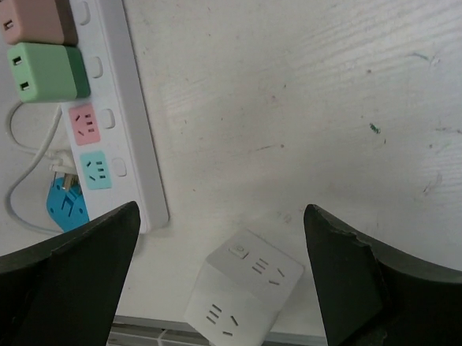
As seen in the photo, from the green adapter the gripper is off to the right.
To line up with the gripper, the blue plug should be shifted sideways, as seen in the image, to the right.
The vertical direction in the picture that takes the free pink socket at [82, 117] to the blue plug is down.
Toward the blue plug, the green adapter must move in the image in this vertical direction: down.
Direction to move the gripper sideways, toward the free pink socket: left.
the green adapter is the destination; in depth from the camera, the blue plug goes closer
